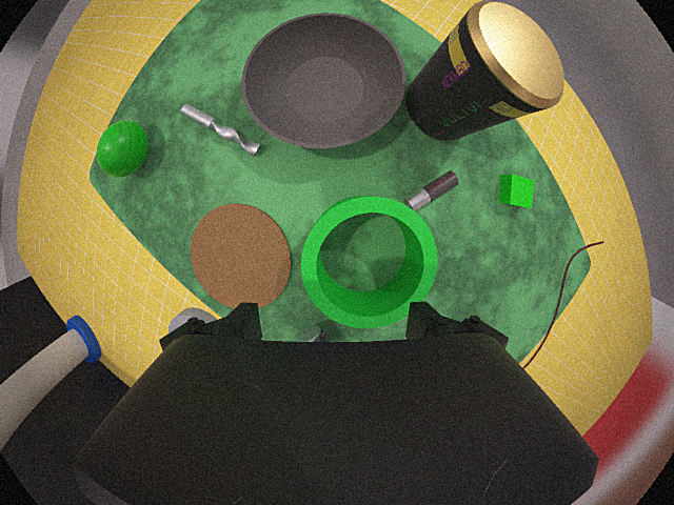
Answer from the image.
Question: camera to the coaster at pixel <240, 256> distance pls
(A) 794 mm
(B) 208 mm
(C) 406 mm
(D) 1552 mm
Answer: (B) 208 mm

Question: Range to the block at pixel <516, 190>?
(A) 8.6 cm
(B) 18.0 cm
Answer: (B) 18.0 cm

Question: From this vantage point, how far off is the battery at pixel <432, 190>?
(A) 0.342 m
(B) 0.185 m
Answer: (B) 0.185 m

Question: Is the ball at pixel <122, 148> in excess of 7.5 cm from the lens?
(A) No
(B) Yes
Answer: (B) Yes

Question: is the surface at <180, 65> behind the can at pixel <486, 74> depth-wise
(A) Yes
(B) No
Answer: (A) Yes

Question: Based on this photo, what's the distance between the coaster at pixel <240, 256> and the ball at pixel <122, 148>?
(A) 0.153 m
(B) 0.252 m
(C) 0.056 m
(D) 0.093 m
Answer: (A) 0.153 m

